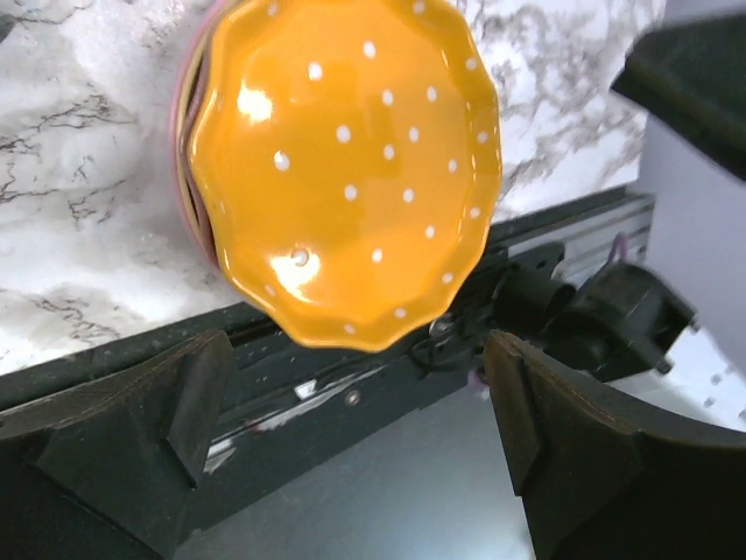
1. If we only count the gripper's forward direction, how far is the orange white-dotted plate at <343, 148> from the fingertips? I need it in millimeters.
About 125 mm
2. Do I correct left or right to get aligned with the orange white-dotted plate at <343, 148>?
Left
